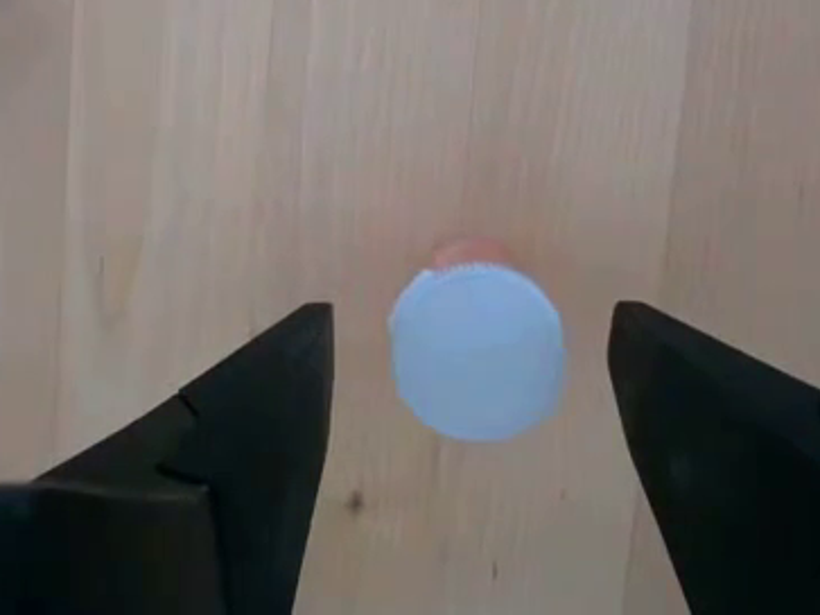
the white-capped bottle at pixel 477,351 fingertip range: 0.002 m
